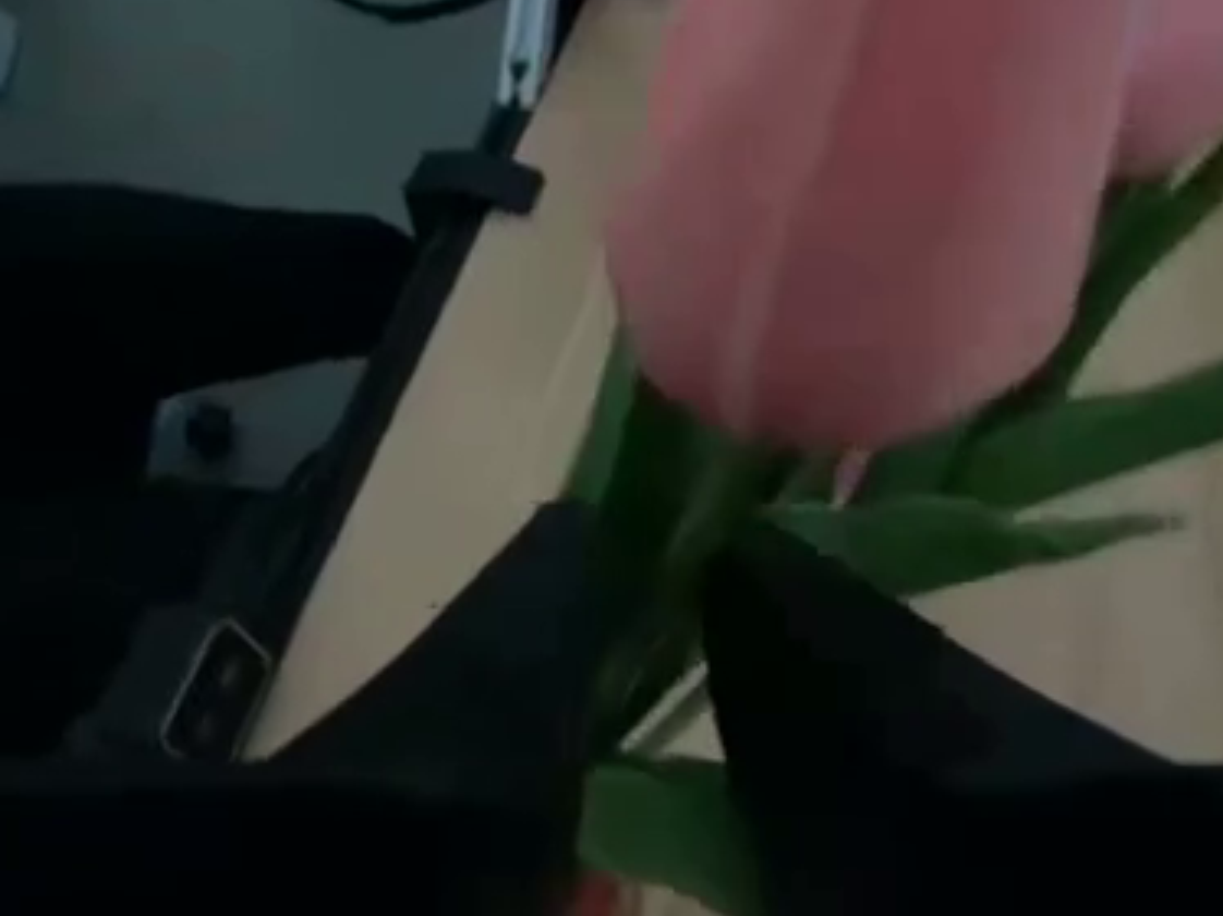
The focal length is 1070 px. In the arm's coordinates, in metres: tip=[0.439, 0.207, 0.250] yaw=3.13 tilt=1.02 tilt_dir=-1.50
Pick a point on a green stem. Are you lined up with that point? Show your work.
Green stem: at (649, 593)
Spot straight below the gripper: (656, 544)
Error right in the image ≈ -0.001 m
Error up in the image ≈ -0.005 m
Image right, in the arm's axes = (cos(yaw), sin(yaw)) = (cos(3.13), sin(3.13)) = (-1.000, 0.012)
Image up, in the arm's axes = (-sin(yaw), cos(yaw)) = (-0.012, -1.000)
Move = error right × image right + error up × image up = -0.001 × (-1.000, 0.012) + (-0.005) × (-0.012, -1.000) = (0.001, 0.005) m
Target = tip + move = (0.439, 0.207) + (0.001, 0.005) = (0.440, 0.212) m
Length of the move = √(0.001² + 0.005²) = 0.005 m
Lined up (within 0.02 m)? 0.005 < 0.02, so yes
